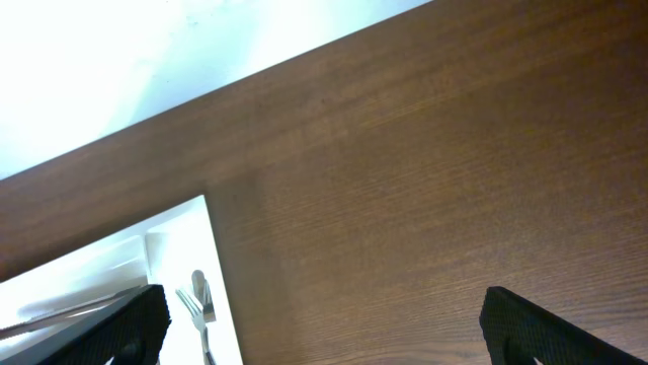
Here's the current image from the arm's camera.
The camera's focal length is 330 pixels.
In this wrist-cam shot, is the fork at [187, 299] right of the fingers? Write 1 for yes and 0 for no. 0
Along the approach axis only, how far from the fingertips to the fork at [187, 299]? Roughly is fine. Around 238 millimeters to go.
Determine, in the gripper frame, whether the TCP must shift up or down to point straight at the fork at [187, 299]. The gripper should go down.
